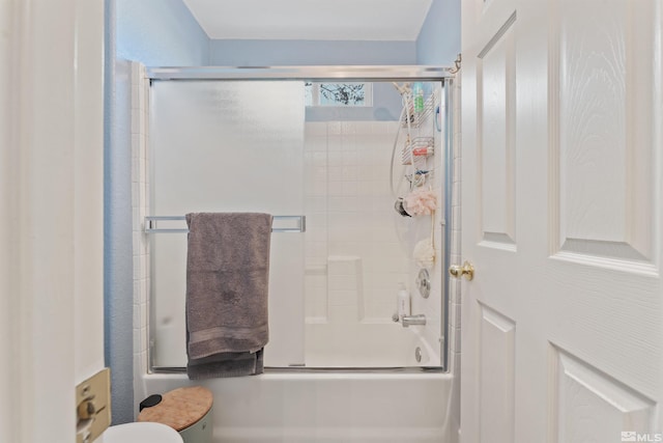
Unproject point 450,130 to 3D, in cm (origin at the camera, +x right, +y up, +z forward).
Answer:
(52, 40, 151)

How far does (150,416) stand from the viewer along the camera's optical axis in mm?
1238

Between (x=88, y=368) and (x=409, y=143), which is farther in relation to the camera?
(x=409, y=143)

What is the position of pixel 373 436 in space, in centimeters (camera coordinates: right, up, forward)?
(18, -91, 147)

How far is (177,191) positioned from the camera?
1.56 metres

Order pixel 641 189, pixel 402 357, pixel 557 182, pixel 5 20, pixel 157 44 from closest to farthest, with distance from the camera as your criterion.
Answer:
pixel 5 20 < pixel 641 189 < pixel 557 182 < pixel 157 44 < pixel 402 357

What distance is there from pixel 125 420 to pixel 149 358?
241 mm

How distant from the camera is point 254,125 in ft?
5.14

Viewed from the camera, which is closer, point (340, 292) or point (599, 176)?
point (599, 176)

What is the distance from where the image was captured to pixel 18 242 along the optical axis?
10.0 inches

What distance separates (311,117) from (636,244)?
2.11 m

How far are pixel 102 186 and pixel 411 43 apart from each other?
260 cm

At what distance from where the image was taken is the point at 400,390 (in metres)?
1.47

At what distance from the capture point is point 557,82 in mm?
614

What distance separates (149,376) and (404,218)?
1.62 metres

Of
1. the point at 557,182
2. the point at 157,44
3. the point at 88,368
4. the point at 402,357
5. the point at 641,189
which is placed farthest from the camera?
the point at 402,357

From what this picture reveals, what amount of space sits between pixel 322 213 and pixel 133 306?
127 cm

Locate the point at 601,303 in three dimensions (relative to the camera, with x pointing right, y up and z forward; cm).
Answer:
(40, -12, 51)

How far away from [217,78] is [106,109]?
47 cm

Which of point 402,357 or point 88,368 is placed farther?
point 402,357

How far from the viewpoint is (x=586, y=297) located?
54 centimetres

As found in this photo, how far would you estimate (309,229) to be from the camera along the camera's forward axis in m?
2.33

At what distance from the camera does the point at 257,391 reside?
4.81 feet
